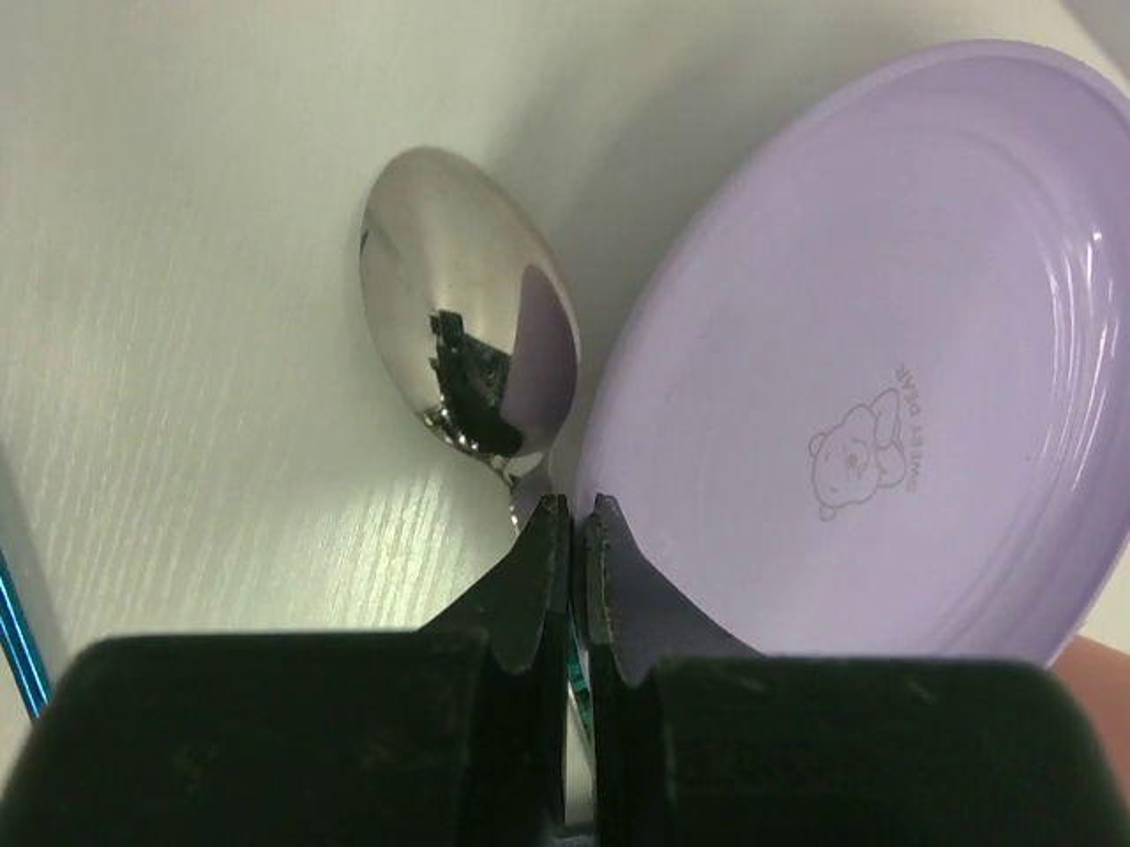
gripper opening for the metal spoon @ column 472, row 325 (cm):
4.1
closer to camera (the lilac plate vs the thin blue handle):
thin blue handle
longest extent of the metal spoon @ column 472, row 325 (cm):
7.5
